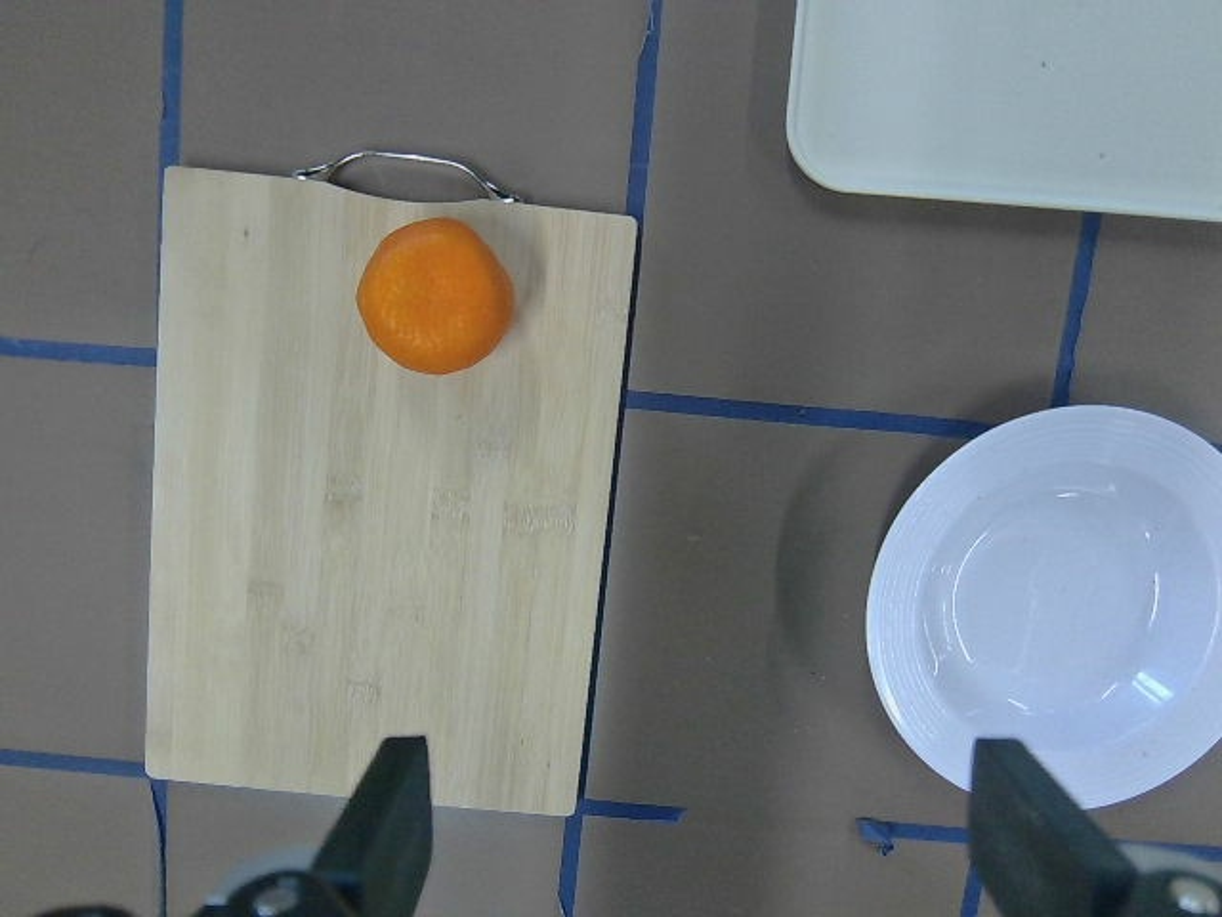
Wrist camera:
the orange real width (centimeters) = 7
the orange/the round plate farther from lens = round plate
